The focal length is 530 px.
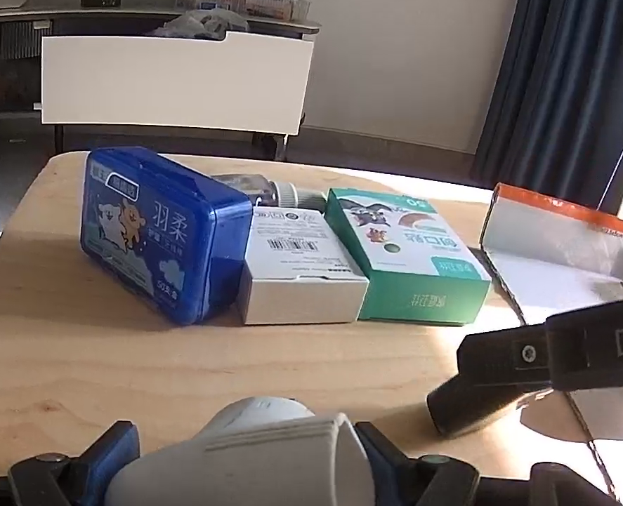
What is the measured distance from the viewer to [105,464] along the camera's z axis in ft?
0.337

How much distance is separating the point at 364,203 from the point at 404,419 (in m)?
0.130

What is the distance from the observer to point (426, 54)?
4.612ft

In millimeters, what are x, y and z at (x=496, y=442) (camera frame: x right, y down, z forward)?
(71, 69, 181)

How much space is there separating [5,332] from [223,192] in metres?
0.101

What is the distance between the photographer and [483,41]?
4.616 ft

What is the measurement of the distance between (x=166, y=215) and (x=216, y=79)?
0.857 meters

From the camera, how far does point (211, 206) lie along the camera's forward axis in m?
0.184

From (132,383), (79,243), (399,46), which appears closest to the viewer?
(132,383)

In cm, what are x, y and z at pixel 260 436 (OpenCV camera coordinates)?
(-1.0, 3.6, 10.0)

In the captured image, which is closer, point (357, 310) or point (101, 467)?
point (101, 467)

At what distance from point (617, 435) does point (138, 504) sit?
7.74 inches

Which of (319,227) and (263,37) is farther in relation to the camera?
(263,37)

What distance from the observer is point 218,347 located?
0.643 feet

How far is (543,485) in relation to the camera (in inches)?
3.31

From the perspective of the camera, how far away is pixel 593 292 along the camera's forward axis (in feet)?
1.011

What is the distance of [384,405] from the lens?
18.6 centimetres

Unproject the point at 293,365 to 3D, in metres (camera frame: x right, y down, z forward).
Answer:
(-0.007, 0.042, 0.196)

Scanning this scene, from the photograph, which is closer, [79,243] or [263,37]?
[79,243]

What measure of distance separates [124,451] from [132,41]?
0.936 meters

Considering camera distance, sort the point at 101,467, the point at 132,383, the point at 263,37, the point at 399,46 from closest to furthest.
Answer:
the point at 101,467 → the point at 132,383 → the point at 263,37 → the point at 399,46

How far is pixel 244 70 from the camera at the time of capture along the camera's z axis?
0.978 m

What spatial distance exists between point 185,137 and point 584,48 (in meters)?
1.003
